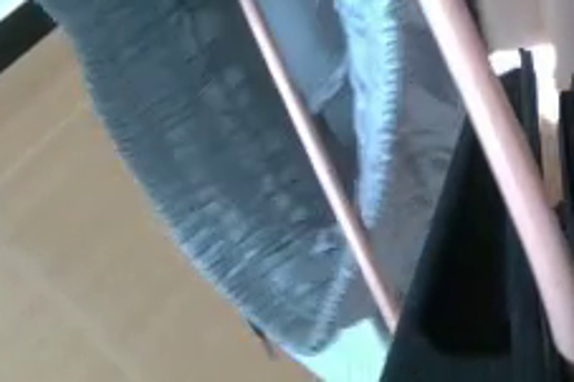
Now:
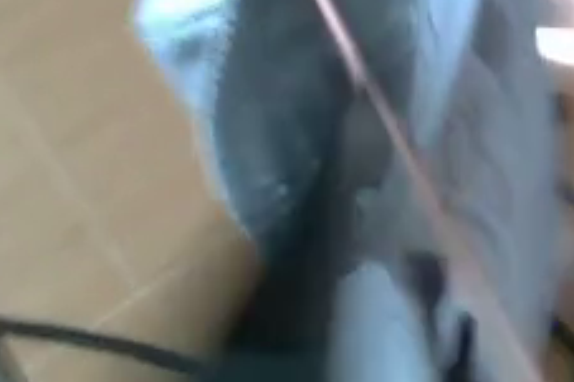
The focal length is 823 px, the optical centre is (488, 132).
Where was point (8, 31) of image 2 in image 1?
[51, 237]
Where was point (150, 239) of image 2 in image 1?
out of view
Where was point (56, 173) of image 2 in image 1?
[124, 368]
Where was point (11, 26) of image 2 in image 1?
[52, 232]
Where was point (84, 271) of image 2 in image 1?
out of view
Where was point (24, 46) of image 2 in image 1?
[68, 249]
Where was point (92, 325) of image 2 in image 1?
out of view
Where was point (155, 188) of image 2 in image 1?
[223, 360]
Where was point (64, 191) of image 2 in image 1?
out of view
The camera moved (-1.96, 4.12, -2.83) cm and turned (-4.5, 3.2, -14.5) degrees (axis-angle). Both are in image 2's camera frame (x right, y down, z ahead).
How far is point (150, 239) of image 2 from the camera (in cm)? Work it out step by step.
In image 1: out of view, so can't triangulate
Depth ≈ 119.5 cm
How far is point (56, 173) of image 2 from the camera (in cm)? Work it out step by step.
In image 1: (124, 368)
Lens distortion: small
Corrected for the turn = (124, 368) rotated by (4.5, -3.2, 14.5) degrees = (33, 201)
Disparity in y = 201 − 173 = 28 px
Pixels from centre = 201 − 132 = 69 px
Depth = (focal length × move down − pixels from centre × move ahead) ÷ disparity = (823 × 4.12 − 69 × (-2.83)) ÷ 28 = (3390.76 − (-195.27)) ÷ 28 = 3586.03 ÷ 28 = 128.1 cm
